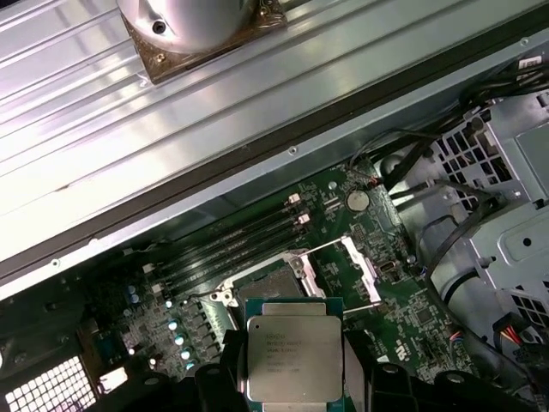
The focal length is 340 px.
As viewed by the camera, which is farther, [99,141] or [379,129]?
[99,141]

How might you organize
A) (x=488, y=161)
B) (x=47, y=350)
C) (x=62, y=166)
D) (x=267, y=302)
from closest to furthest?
(x=267, y=302)
(x=47, y=350)
(x=488, y=161)
(x=62, y=166)

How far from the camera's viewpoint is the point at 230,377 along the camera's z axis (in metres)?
0.10

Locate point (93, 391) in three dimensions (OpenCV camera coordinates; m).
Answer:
(-0.150, 0.151, 0.279)

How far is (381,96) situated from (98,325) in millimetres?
292

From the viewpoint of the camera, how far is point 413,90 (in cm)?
17.9

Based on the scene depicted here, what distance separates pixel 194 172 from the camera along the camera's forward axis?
0.18 m

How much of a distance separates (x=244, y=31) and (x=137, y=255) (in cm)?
25.3

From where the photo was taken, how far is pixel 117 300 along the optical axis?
1.054ft

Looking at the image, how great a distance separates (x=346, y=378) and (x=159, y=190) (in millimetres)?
127

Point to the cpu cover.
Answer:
(362, 269)

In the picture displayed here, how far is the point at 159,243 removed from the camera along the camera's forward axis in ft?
1.04

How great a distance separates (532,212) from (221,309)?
262mm

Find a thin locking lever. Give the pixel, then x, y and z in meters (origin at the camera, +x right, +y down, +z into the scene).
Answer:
(320, 248), at (0.039, 0.033, 0.293)

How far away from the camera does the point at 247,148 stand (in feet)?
0.59

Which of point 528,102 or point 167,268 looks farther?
point 167,268

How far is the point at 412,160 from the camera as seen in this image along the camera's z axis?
0.33m

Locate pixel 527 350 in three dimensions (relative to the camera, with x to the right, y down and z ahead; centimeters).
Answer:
(17.8, 9.9, 23.7)

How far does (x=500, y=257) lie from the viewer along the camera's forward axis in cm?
23.6
